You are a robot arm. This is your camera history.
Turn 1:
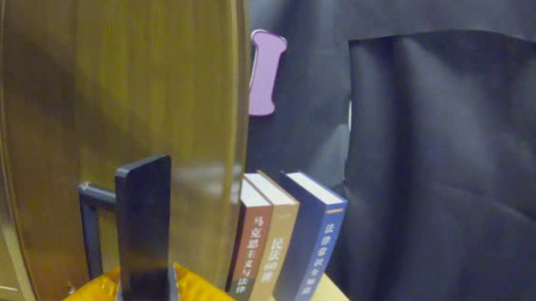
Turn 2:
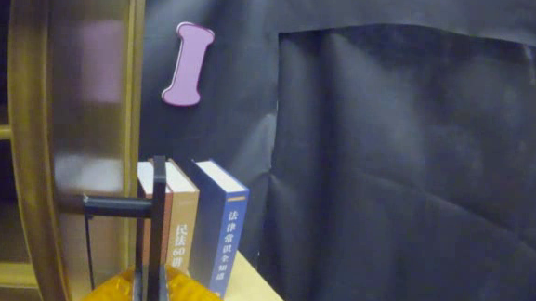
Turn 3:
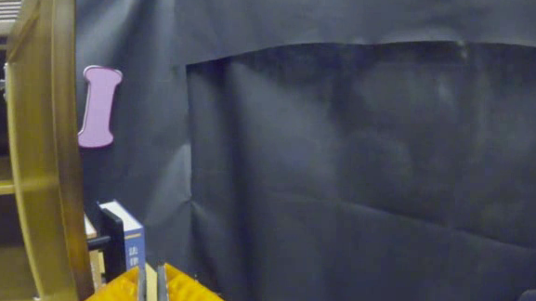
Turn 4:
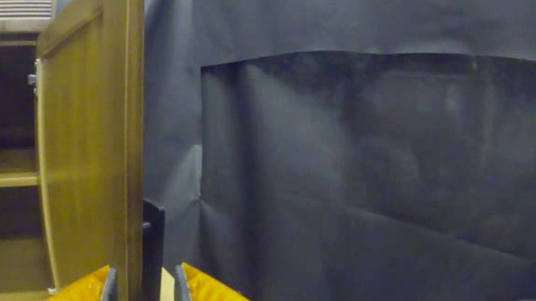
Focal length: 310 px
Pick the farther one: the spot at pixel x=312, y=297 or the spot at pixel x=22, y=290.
I think the spot at pixel x=312, y=297.
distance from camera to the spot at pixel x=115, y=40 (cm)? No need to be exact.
I'd estimate 13 cm.
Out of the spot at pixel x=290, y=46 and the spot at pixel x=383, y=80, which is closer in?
The spot at pixel x=383, y=80.
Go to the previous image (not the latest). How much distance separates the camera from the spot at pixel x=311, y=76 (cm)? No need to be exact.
Around 78 cm.
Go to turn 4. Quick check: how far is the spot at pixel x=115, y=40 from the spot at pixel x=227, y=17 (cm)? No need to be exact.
Somewhere around 107 cm.
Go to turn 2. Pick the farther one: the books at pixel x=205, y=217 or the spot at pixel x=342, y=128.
It would be the spot at pixel x=342, y=128.
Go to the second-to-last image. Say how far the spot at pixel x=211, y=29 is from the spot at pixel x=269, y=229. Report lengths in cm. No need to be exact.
Roughly 82 cm.
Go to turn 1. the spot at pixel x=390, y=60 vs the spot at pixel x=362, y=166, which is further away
The spot at pixel x=362, y=166, it's more distant.
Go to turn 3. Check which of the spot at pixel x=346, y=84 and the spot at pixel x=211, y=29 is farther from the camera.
The spot at pixel x=211, y=29, it's more distant.
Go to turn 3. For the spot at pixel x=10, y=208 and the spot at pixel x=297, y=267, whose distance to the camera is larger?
The spot at pixel x=297, y=267 is further away.
